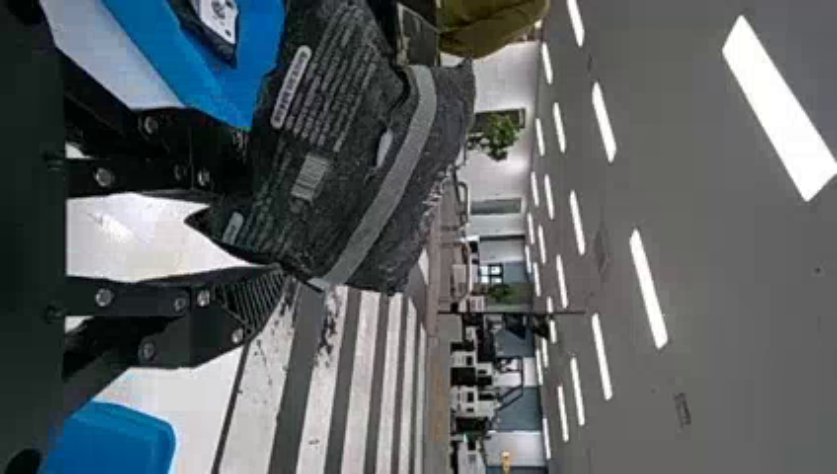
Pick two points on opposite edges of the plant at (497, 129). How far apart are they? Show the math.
Physical size ≈ 88.0 cm
Opposite edges: (484, 151), (506, 116)
Size in the image = sqrt((506 - 484)^2 + (151 - 116)^2) = 41 px
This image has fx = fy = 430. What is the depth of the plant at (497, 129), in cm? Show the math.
Distance from the camera = focal length * physical size / size in the image = 430 * 88.0 / 41 = 922.9 cm
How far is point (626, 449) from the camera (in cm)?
522.6
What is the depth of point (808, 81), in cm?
218.9
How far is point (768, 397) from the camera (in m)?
2.593
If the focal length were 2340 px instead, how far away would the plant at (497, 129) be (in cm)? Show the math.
Distance from the camera = focal length * physical size / size in the image = 2340 * 88.0 / 41 = 5022.4 cm
